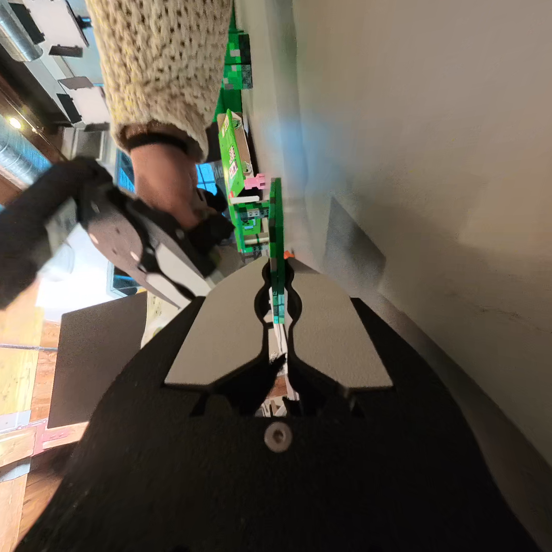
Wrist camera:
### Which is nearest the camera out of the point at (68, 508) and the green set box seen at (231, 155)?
The point at (68, 508) is closest.

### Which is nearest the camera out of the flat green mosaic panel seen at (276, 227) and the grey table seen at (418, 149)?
The grey table is closest.

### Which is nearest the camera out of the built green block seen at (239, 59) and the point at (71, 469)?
The point at (71, 469) is closest.

